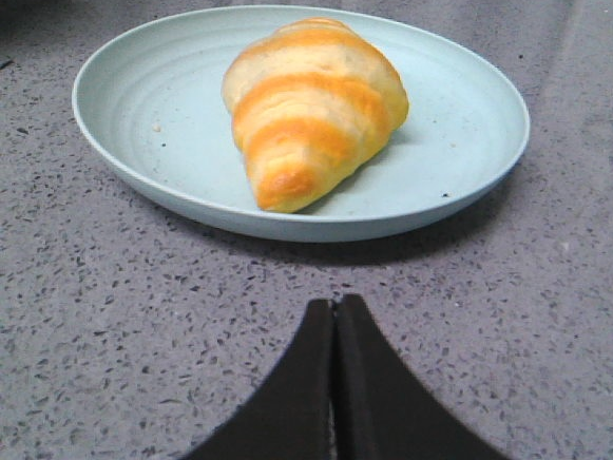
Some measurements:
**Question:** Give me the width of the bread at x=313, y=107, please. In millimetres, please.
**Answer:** It measures about 77 mm.

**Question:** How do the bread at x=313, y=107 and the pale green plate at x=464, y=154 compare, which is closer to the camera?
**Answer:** Looks like the bread.

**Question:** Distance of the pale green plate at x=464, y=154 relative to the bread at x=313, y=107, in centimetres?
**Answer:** About 8.4 cm.

